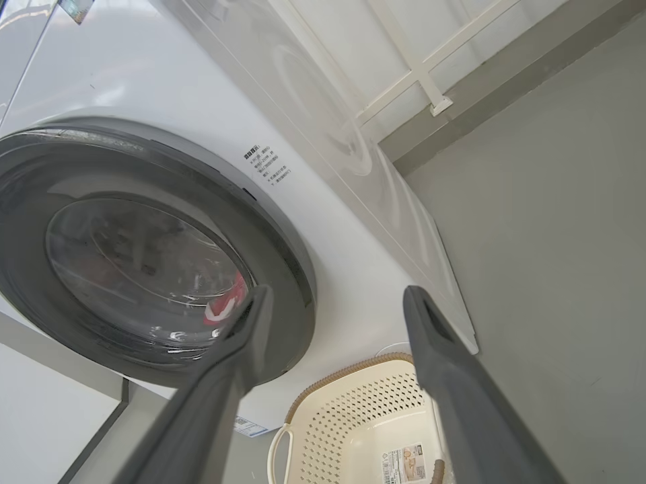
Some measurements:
Question: Of pixel x=99, y=314 and pixel x=107, y=125, which one is farther from the camera?
(a) pixel x=107, y=125
(b) pixel x=99, y=314
Answer: (b)

Question: Of pixel x=509, y=93 and the basket located at x=360, y=417, which one is farther from the camera?
(a) pixel x=509, y=93
(b) the basket located at x=360, y=417
Answer: (a)

Question: Of pixel x=366, y=70 and pixel x=18, y=450, which one is farther from the camera?
(a) pixel x=18, y=450
(b) pixel x=366, y=70
Answer: (a)

Question: Of pixel x=404, y=91 and pixel x=149, y=365, which one is farther from the camera?
(a) pixel x=149, y=365
(b) pixel x=404, y=91
Answer: (b)

Question: distance from the basket located at x=360, y=417 to pixel x=99, y=314?
(a) 4.8 inches
(b) 2.3 inches
(c) 9.9 inches
(d) 20.3 inches
Answer: (d)

Question: Determine the distance from pixel x=509, y=93 to pixel x=149, y=365.
(a) 99.9 inches
(b) 49.2 inches
(c) 11.9 inches
(d) 24.2 inches
Answer: (b)

Question: Please determine how far apart pixel x=18, y=450 and pixel x=366, y=70 are.
(a) 180.2 inches
(b) 91.1 inches
Answer: (b)

